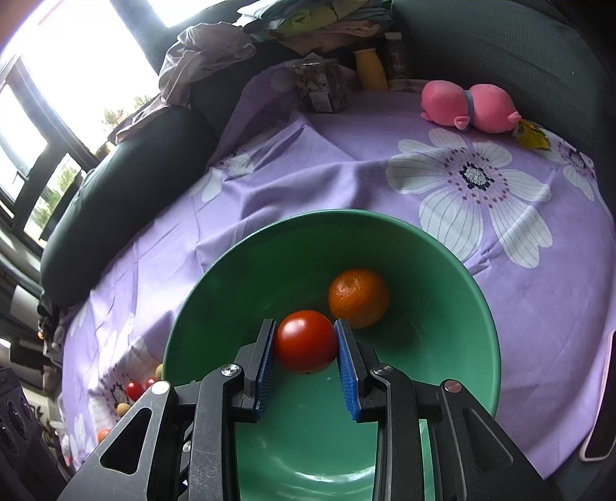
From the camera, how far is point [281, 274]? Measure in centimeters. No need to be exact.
19
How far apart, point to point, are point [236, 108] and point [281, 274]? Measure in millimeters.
419
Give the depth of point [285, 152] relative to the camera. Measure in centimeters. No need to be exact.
34
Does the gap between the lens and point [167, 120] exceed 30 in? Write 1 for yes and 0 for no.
0
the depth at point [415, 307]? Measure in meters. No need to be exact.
0.15
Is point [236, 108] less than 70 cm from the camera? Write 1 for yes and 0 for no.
1
